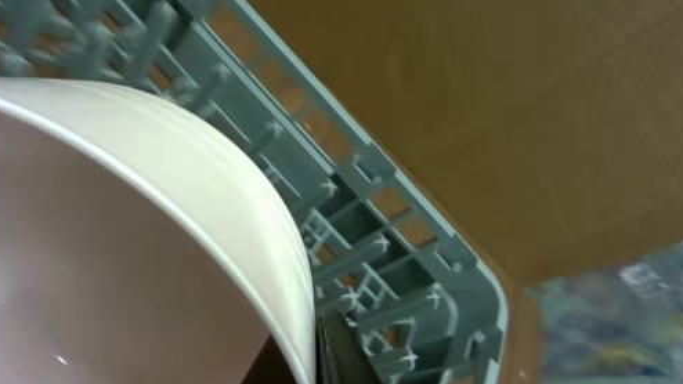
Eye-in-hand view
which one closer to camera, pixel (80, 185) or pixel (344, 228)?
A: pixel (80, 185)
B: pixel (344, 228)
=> A: pixel (80, 185)
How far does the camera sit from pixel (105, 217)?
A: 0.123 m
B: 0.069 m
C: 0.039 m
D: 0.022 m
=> A: 0.123 m
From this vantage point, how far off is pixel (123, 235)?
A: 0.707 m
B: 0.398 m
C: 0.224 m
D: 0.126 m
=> D: 0.126 m
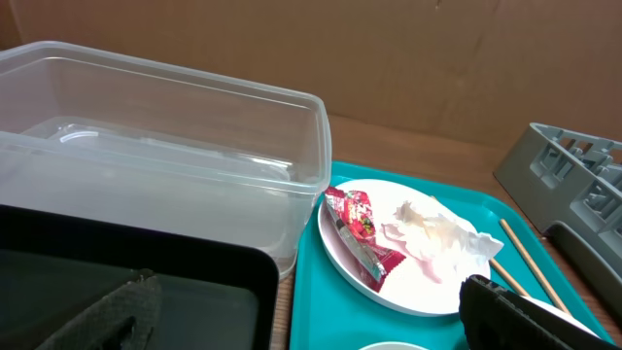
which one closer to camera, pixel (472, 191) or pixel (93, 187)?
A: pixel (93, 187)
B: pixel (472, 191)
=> A: pixel (93, 187)
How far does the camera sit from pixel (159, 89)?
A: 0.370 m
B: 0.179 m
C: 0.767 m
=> A: 0.370 m
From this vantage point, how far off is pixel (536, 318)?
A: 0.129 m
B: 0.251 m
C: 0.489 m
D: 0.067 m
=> D: 0.067 m
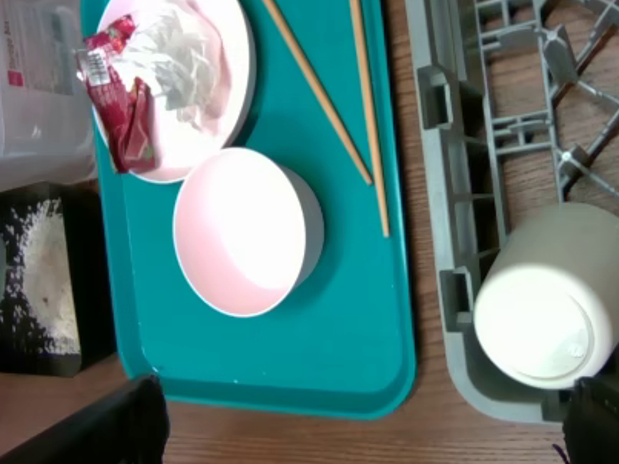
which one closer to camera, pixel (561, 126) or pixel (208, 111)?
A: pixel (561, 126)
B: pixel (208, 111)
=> A: pixel (561, 126)
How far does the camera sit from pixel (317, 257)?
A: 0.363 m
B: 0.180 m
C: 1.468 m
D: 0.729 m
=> A: 0.363 m
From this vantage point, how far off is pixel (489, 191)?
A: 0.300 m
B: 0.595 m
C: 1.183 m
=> A: 0.300 m
